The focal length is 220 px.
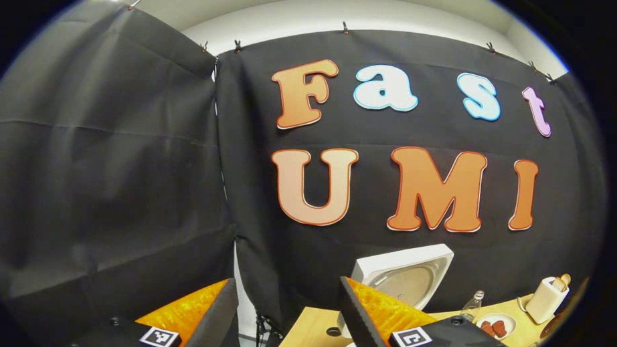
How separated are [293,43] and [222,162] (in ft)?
2.225

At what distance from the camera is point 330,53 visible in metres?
0.744

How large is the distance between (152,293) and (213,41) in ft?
4.524

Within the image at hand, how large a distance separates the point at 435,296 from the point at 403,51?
3.560ft

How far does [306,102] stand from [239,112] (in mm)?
295

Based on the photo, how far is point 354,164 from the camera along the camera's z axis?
0.702 metres

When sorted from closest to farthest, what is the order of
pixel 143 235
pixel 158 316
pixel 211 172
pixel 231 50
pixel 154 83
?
pixel 158 316, pixel 143 235, pixel 154 83, pixel 211 172, pixel 231 50

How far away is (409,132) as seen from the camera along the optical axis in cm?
65.9

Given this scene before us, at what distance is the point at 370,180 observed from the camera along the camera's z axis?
684mm

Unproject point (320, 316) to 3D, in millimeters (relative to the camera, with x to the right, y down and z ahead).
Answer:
(60, 592, 621)

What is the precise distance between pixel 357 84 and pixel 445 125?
356 mm

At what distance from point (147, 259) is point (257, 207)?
0.498 m

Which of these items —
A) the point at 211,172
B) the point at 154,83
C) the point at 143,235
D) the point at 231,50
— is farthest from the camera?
the point at 231,50

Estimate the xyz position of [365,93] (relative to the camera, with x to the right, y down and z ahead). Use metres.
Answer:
(0.211, -0.331, 0.707)

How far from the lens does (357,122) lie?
27.91 inches

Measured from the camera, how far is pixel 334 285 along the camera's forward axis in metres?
0.705

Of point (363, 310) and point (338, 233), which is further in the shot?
point (338, 233)

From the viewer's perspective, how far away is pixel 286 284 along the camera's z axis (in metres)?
0.851

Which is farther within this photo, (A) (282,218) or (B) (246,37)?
(B) (246,37)

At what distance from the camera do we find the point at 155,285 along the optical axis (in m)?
0.401

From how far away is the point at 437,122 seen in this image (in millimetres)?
632

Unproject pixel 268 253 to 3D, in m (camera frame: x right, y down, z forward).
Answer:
(-0.169, 0.394, 0.852)

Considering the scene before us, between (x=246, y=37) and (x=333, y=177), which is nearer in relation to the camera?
(x=333, y=177)
